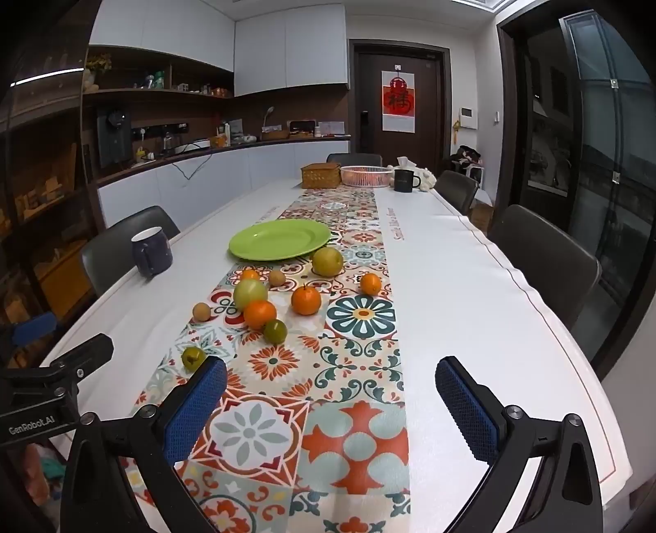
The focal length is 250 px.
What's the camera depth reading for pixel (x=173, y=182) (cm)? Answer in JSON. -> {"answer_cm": 112.5}
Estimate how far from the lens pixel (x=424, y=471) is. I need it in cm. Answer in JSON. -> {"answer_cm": 15.5}
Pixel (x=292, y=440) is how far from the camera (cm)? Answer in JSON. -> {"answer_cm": 18.7}
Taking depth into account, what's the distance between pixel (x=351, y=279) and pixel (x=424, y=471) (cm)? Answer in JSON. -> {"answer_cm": 30.5}
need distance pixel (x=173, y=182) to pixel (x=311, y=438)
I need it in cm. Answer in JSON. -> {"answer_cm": 144.7}
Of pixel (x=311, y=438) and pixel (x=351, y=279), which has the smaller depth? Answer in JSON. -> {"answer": "pixel (x=311, y=438)"}
